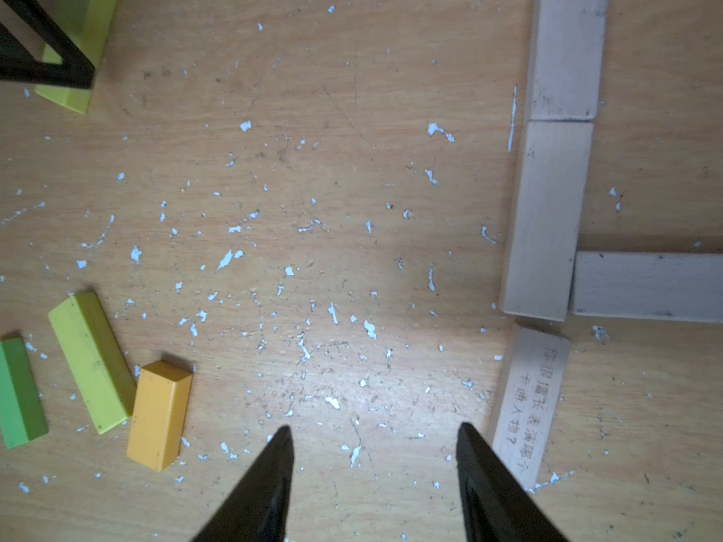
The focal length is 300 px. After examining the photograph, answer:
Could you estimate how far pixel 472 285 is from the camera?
16.7 centimetres

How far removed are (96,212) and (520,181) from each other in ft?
0.92

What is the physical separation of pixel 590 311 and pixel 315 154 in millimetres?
165

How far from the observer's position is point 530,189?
0.15m

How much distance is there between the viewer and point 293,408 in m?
0.20

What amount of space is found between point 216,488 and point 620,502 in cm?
24.2

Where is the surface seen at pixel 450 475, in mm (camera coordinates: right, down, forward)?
(51, 110, 175)

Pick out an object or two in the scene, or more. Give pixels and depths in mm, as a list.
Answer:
- printed plank (530, 404): 150 mm
- pale planks (545, 221): 145 mm

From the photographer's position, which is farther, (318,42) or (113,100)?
(113,100)

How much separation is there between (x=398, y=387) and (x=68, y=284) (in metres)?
0.25

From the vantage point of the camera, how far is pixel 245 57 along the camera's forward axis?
192 millimetres

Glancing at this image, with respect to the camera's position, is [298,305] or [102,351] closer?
[298,305]

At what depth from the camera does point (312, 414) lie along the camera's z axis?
192 mm

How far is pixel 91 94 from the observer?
0.718ft

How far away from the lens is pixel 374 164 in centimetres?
17.7

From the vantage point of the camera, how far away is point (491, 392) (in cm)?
16.8

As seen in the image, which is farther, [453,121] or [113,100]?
[113,100]

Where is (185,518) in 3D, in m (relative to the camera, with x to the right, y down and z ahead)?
(-0.125, 0.164, 0.217)
